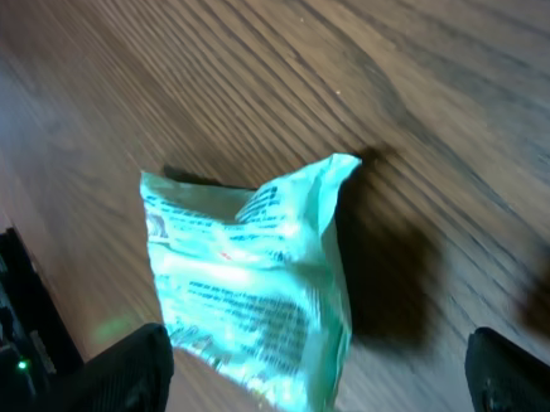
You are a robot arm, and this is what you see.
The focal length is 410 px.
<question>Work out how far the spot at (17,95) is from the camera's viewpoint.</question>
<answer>13.9 inches</answer>
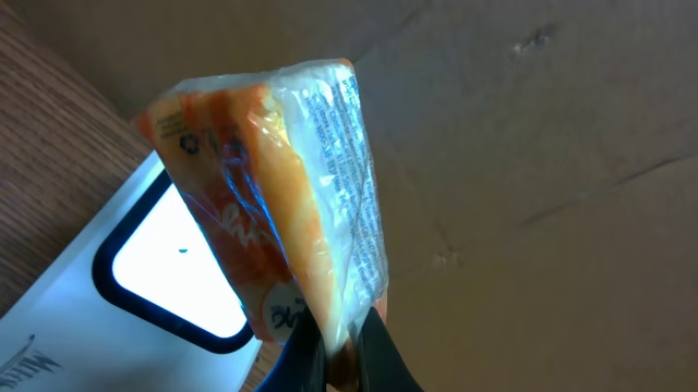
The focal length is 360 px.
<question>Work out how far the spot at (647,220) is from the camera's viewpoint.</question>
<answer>8.1 inches</answer>
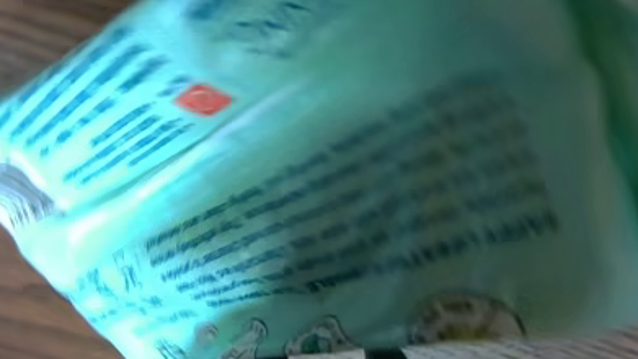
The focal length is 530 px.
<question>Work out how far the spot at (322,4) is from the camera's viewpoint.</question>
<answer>2.8 inches</answer>
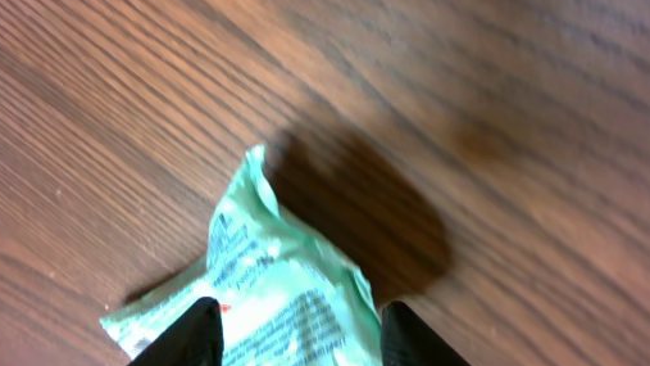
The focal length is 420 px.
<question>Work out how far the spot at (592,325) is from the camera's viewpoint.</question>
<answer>5.0 inches</answer>
